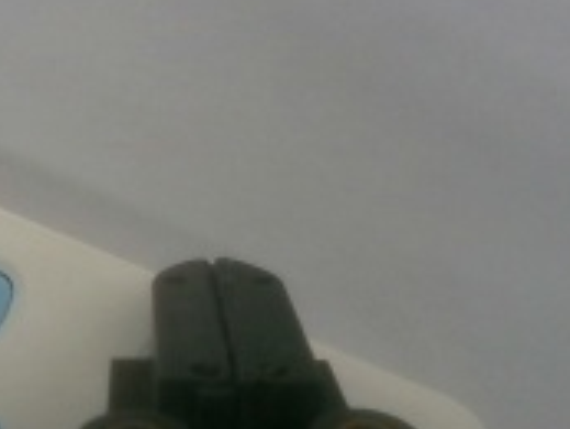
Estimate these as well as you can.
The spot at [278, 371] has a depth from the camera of seventy-nine millimetres.
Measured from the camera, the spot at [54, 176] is one hundred forty-two millimetres away.
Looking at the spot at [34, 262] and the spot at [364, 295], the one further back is the spot at [364, 295].
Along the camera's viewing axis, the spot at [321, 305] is one hundred forty-eight millimetres out.
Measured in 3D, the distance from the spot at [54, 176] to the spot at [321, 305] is sixty millimetres.
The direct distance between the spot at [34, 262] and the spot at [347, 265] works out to sixty-seven millimetres.
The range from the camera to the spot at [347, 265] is one hundred fifty-one millimetres.
